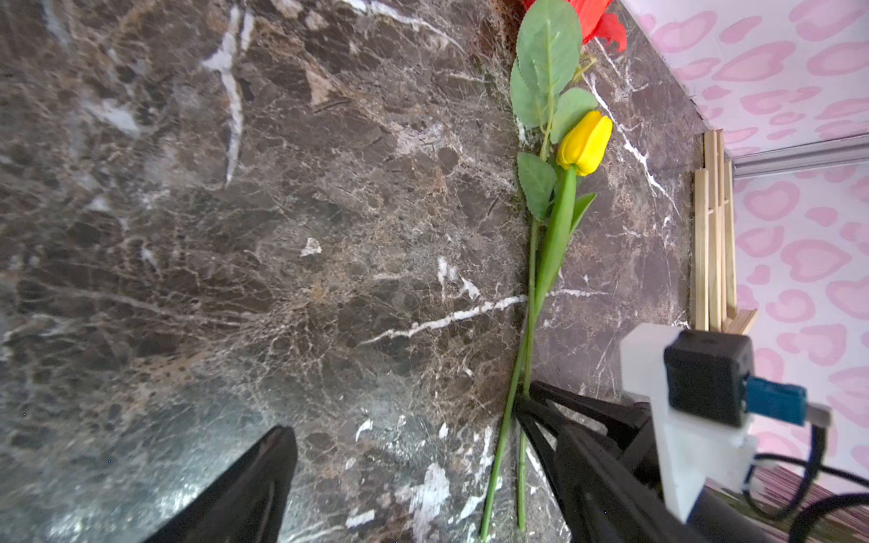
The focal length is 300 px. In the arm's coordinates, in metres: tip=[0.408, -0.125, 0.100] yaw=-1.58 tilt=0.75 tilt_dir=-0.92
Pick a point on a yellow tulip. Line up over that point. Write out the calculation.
Yellow tulip: pixel (584, 144)
Where the gripper would land: (331, 365)
Error right in the picture ~ 0.186 m
Error up in the picture ~ 0.137 m
Picture right, in the arm's axes = (cos(yaw), sin(yaw)) = (cos(-1.58), sin(-1.58)) = (-0.009, -1.000)
Picture up, in the arm's axes = (-sin(yaw), cos(yaw)) = (1.000, -0.009)
Move = error right * picture right + error up * picture up = 0.186 * (-0.009, -1.000) + 0.137 * (1.000, -0.009) = (0.135, -0.187) m
New position = tip + move = (0.408, -0.125) + (0.135, -0.187) = (0.543, -0.312) m
Length of the move = sqrt(0.135**2 + (-0.187)**2) = 0.231 m
Lined up to begin with (within 0.02 m)? 0.231 >= 0.02, so no
